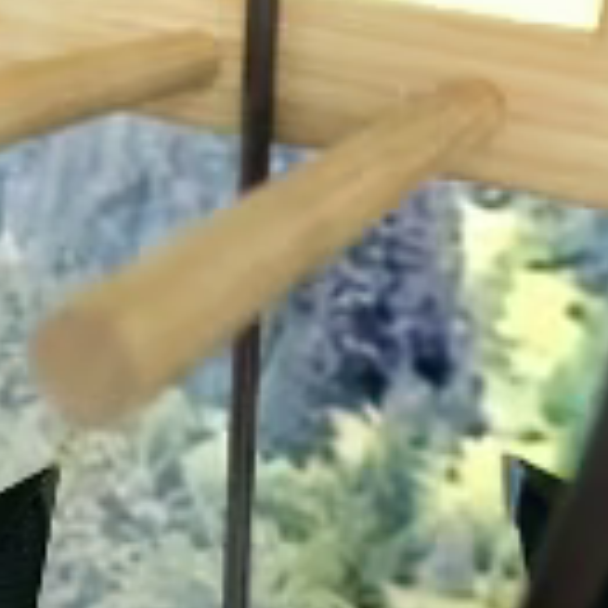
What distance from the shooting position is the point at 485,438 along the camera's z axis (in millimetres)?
188

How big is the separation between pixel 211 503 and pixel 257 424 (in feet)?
0.070

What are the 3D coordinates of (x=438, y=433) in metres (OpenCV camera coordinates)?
(0.023, 0.022, 0.192)

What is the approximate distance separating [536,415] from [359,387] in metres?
0.031

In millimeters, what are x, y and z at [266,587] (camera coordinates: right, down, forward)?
(-7, 55, 214)

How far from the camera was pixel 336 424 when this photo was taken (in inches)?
7.84

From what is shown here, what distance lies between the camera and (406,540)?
19.9 cm

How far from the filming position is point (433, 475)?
194 mm

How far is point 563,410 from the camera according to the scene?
0.595ft

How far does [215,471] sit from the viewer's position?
0.213m

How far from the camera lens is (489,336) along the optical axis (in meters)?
0.183

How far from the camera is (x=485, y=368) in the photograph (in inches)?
7.29

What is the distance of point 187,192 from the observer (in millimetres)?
199

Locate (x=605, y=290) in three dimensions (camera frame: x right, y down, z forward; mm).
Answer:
(46, -2, 174)

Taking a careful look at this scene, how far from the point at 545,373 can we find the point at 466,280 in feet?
0.064

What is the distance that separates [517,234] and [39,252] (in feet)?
0.307

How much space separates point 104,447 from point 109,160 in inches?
2.29

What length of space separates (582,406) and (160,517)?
0.288 ft
